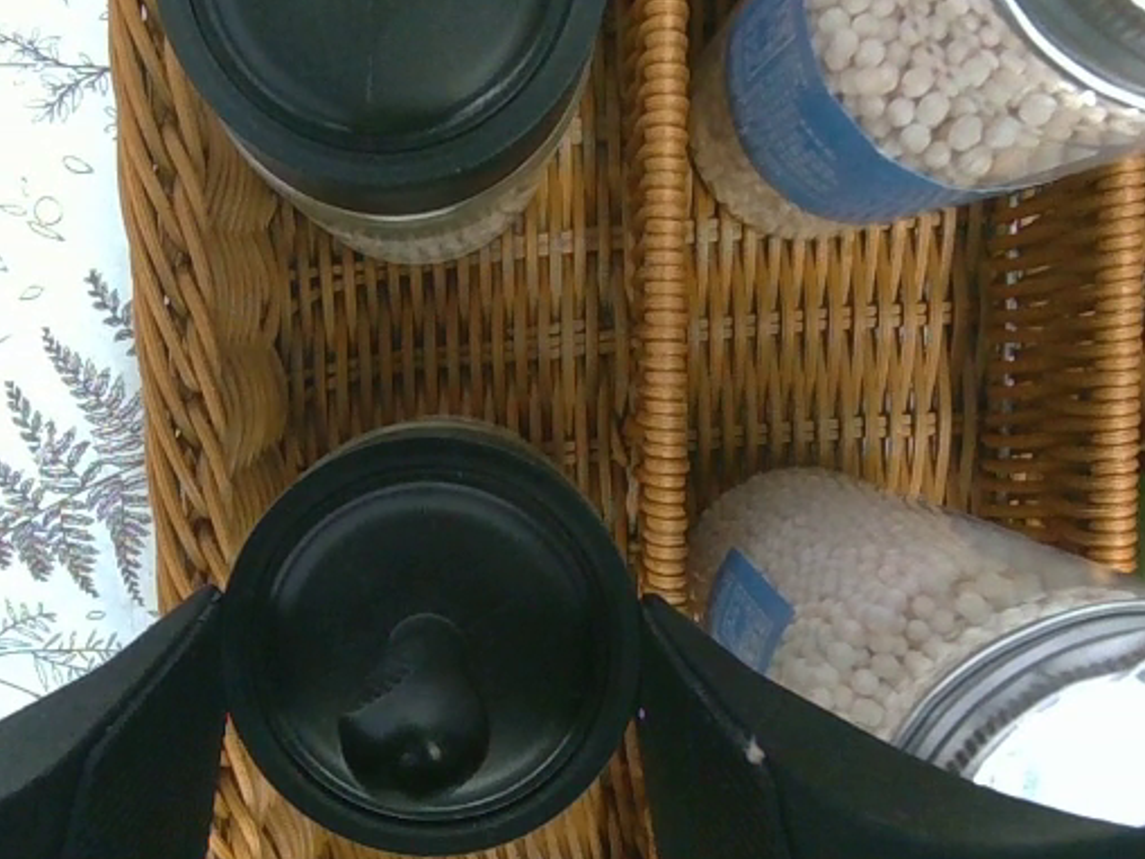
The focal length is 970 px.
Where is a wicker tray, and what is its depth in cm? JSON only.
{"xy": [920, 355], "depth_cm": 23.6}
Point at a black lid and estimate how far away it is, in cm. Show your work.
Pixel: (384, 50)
Edges: (192, 76), (580, 76)
Apparent span = 580 - 192 = 388 px
Physical span ≈ 5.1 cm
Depth = focal length · physical span / apparent span = 970 · 5.1 / 388 = 12.8 cm
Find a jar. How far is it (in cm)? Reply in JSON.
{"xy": [934, 71], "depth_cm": 11.4}
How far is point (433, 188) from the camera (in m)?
0.137
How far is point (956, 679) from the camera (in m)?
0.106
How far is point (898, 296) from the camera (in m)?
0.236
